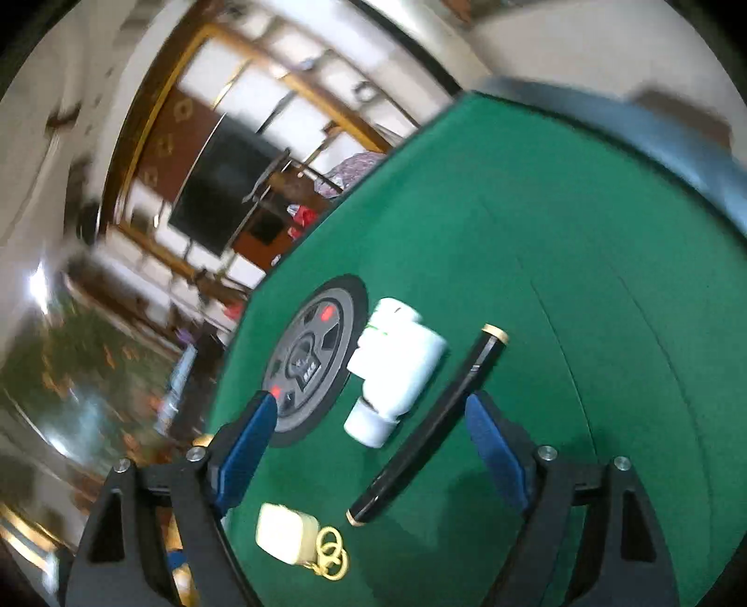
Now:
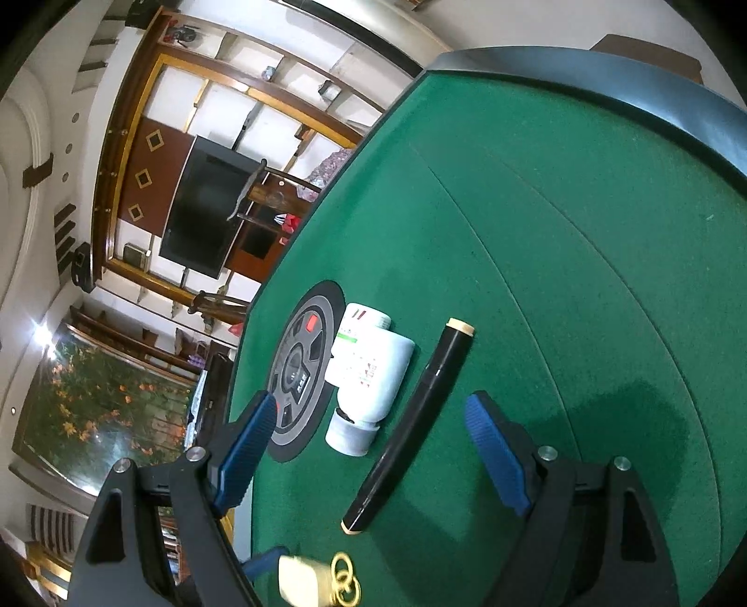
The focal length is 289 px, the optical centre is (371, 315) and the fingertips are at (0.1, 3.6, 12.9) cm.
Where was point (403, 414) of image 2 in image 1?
[429, 410]
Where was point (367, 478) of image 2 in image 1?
[382, 471]
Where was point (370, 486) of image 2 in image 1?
[386, 478]
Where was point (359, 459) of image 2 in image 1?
[375, 451]
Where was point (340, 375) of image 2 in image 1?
[366, 365]
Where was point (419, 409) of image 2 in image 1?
[448, 406]
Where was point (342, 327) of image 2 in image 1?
[373, 320]
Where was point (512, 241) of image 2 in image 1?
[547, 264]
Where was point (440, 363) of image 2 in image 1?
[473, 364]
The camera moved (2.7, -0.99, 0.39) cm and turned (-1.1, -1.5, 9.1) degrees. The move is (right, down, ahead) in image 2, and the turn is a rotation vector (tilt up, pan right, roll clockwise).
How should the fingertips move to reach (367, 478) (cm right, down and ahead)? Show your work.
Same point in image 1: (382, 471)
Lens distortion: too large to triangulate
Estimated depth ≈ 14.7 cm
Right of the camera ≈ -0.2 cm
Down from the camera ≈ 9.4 cm
Offset = (right, down, depth) − fingertips = (-0.2, 9.4, 14.7) − (0.1, 3.6, 12.9) = (-0.3, 5.8, 1.8) cm
Is that point where the fingertips would close? no
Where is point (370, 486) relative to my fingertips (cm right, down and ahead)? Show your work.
Same point in image 1: (386, 478)
Lens distortion: too large to triangulate
Estimated depth ≈ 14.3 cm
Right of the camera ≈ 0.0 cm
Down from the camera ≈ 9.7 cm
Offset = (right, down, depth) − fingertips = (0.0, 9.7, 14.3) − (0.1, 3.6, 12.9) = (-0.1, 6.1, 1.4) cm
Is that point where the fingertips would close? no
